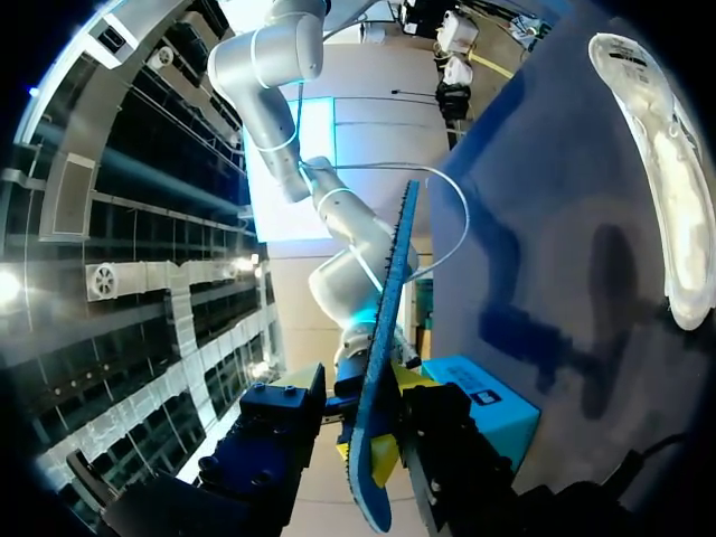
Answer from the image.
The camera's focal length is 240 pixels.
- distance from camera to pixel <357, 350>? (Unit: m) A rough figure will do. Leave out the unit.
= 0.29
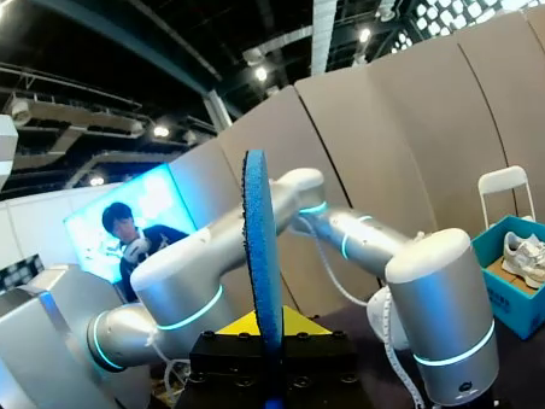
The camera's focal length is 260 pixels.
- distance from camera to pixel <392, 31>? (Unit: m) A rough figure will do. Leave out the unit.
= 4.51
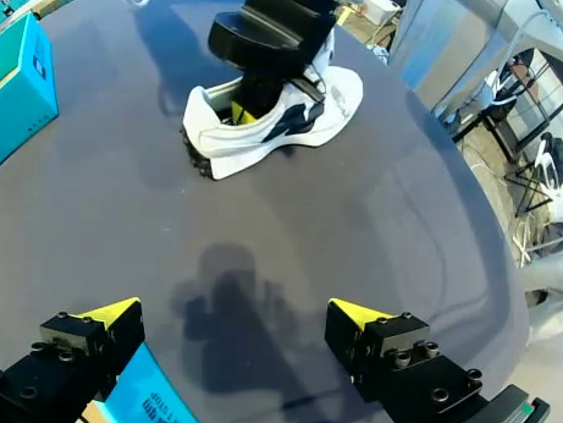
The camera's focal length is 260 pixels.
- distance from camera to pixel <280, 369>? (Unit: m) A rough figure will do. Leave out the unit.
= 0.28
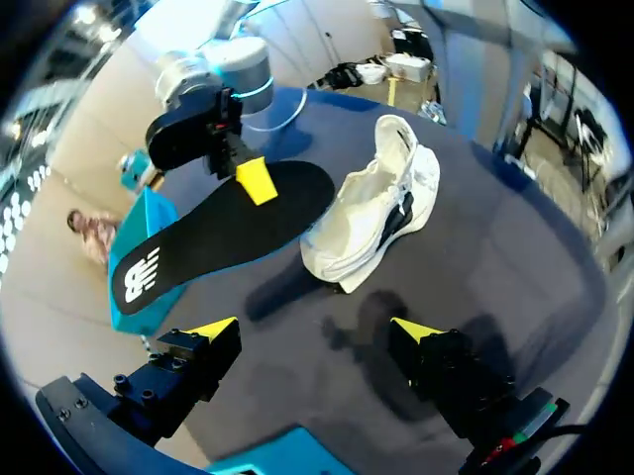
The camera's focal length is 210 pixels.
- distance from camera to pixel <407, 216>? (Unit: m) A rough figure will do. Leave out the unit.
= 0.28
